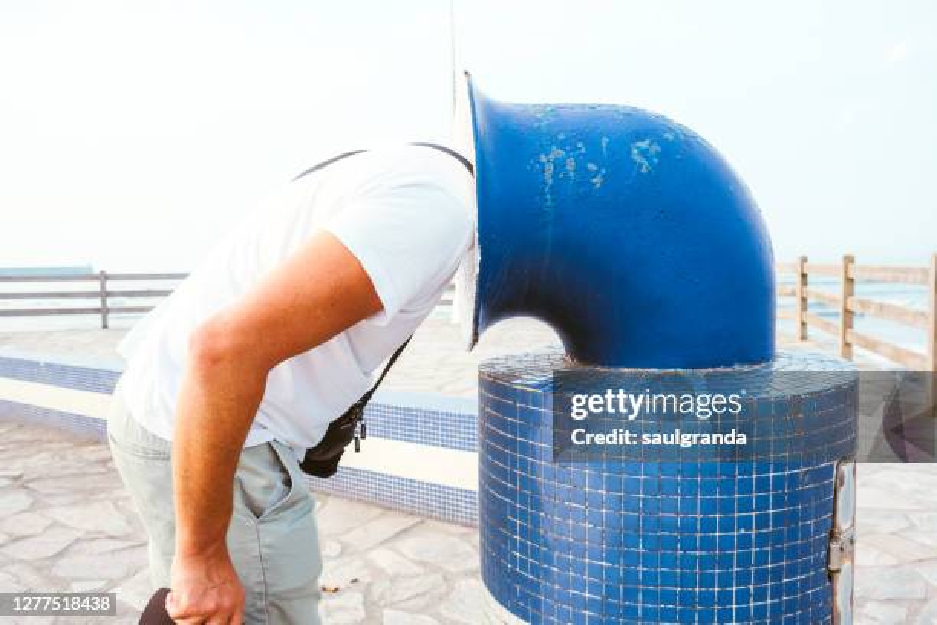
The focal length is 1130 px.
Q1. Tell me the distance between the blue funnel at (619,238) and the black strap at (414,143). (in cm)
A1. 53.5cm.

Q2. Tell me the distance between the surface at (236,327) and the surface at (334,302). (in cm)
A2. 15.2cm.

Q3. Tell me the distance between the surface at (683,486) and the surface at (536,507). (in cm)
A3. 33.7cm.

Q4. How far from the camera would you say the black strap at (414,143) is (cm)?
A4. 191.7cm.

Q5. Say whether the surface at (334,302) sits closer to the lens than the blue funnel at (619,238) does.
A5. Yes.

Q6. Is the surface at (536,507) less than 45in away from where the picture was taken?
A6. No.

